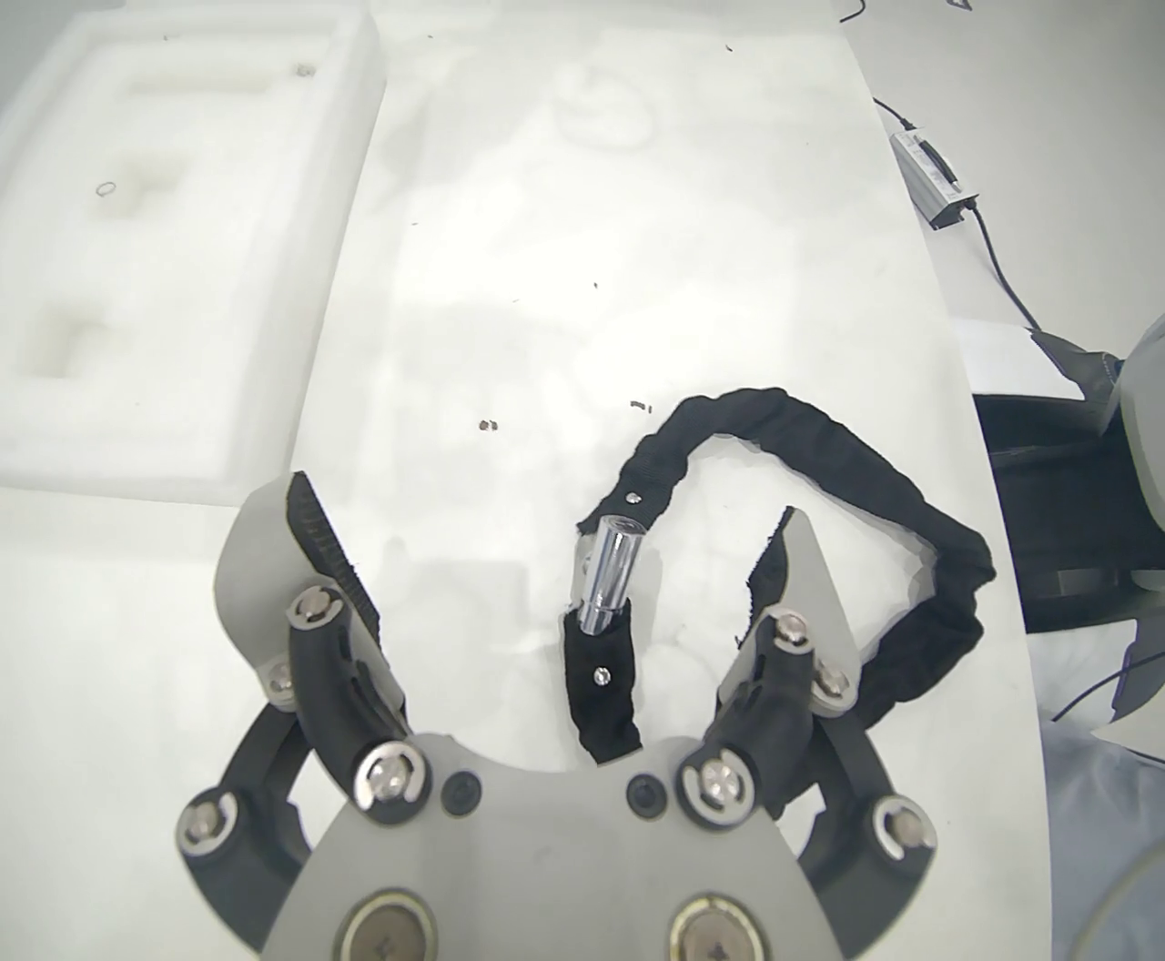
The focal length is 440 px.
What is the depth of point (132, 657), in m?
0.183
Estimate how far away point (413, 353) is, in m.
0.232
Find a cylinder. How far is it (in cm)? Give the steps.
Position in the image: (621, 535)
Endpoints: (590, 635), (625, 517)
Size in the image = sqrt((625 - 590)^2 + (635 - 517)^2) = 123 px
Physical size: about 5.0 cm
Depth = focal length * physical size / size in the image = 440 * 5.0 / 123 = 17.9 cm
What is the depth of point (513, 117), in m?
0.278
